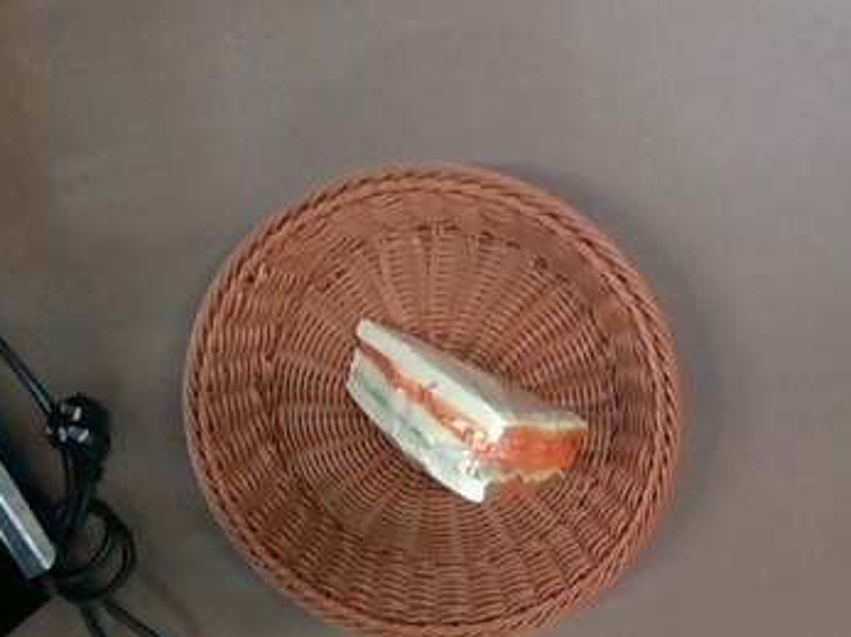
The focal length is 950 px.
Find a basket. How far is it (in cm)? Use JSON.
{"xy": [263, 466], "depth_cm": 59.5}
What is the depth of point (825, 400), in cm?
60.6
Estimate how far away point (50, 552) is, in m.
0.560
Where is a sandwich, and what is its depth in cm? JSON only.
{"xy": [464, 417], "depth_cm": 49.7}
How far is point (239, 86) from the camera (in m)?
0.565
